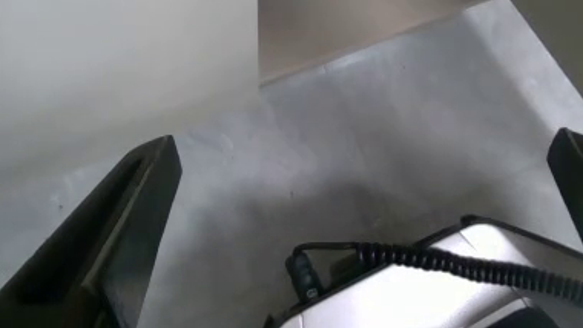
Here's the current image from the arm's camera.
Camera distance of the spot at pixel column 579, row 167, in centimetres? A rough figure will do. About 11 cm
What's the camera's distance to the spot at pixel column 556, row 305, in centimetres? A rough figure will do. About 48 cm
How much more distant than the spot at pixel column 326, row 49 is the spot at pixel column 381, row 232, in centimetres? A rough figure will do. About 13 cm
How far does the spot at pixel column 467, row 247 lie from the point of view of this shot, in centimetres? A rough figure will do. About 48 cm
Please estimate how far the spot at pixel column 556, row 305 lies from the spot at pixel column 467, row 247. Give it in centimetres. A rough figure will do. About 11 cm
